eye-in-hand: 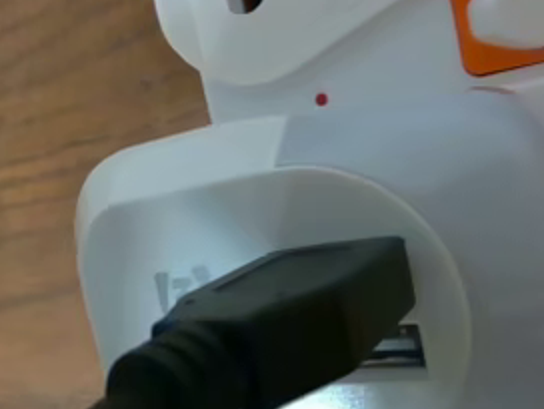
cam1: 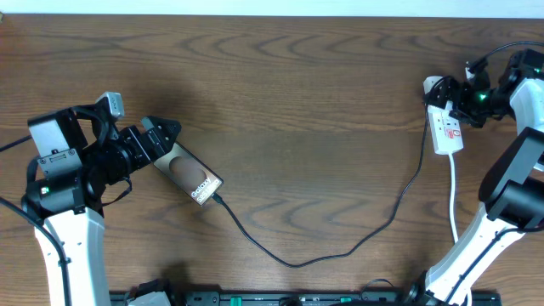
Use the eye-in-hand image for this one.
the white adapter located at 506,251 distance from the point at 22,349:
148 millimetres
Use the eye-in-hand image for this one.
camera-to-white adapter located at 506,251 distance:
72 millimetres
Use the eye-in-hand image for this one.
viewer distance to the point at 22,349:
178 millimetres
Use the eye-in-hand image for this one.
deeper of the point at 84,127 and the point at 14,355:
the point at 14,355
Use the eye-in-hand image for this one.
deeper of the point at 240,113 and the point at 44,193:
the point at 44,193
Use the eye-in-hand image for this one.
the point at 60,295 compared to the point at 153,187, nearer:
the point at 153,187
